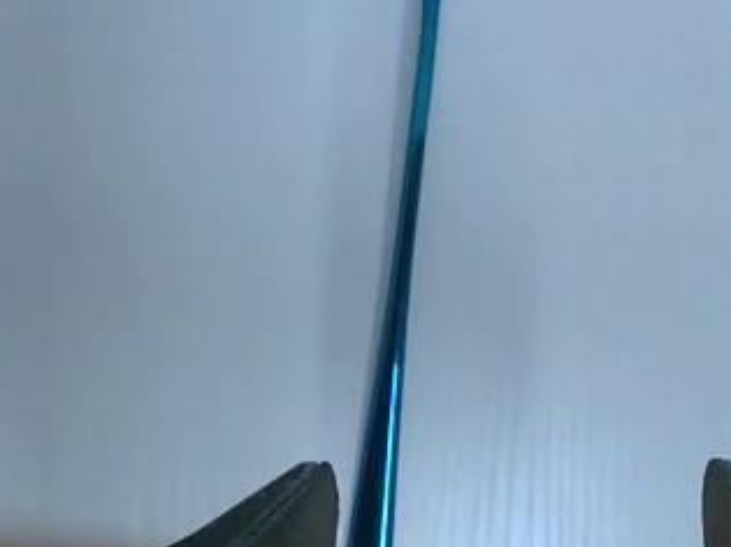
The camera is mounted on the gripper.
[INFO] the slim blue metal fork seen at (409, 207) depth (from camera): 0.227 meters
[INFO] line length the slim blue metal fork seen at (409, 207) to point (323, 147): 0.025 meters
[INFO] Euclidean point (435, 47)–point (293, 242): 0.060 meters
[INFO] depth reading for point (546, 242): 0.234 meters
